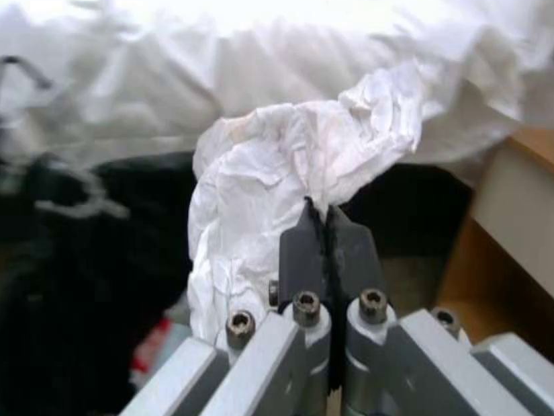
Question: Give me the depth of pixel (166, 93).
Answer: roughly 52.9 cm

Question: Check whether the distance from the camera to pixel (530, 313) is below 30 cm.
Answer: no

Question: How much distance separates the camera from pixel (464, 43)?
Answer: roughly 54.5 cm

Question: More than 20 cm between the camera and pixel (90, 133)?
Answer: yes

